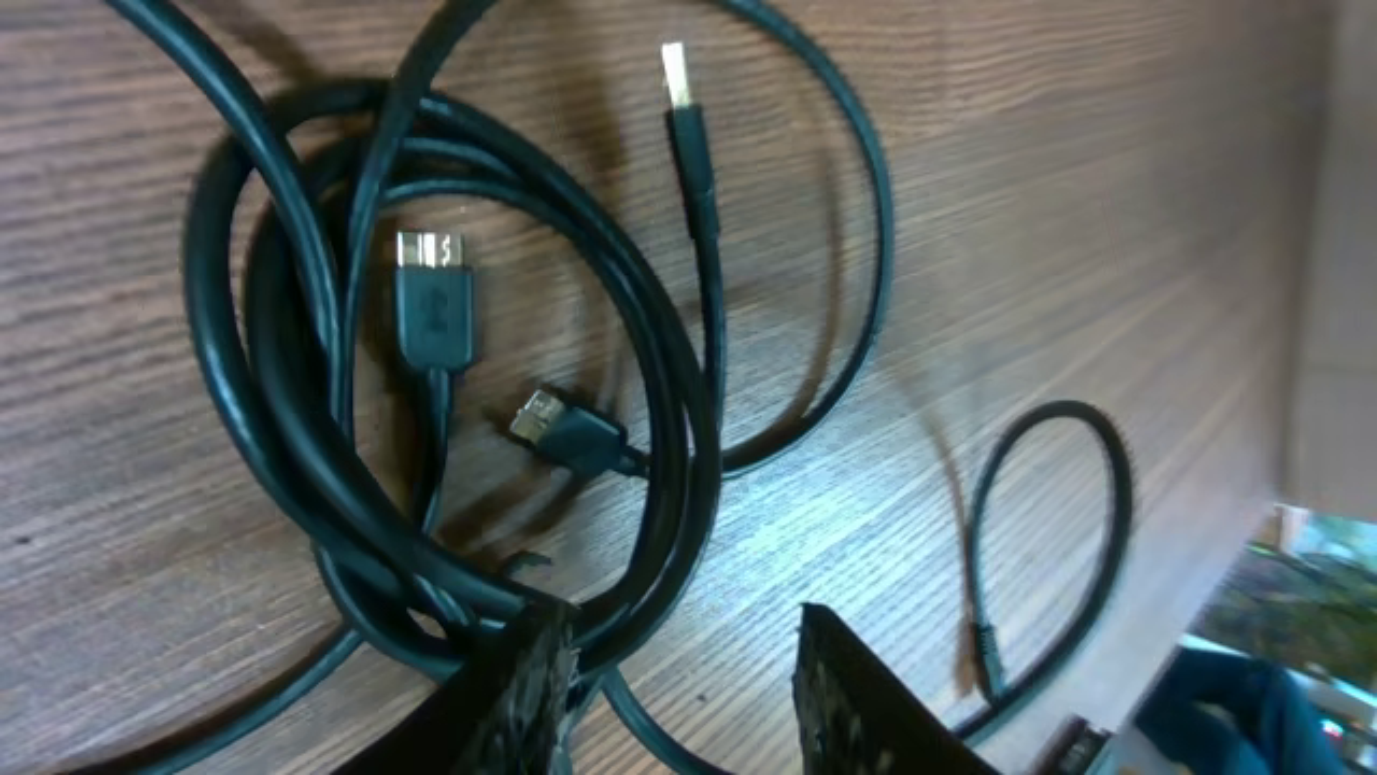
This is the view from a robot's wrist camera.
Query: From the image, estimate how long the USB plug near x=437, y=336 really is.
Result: ~0.027 meters
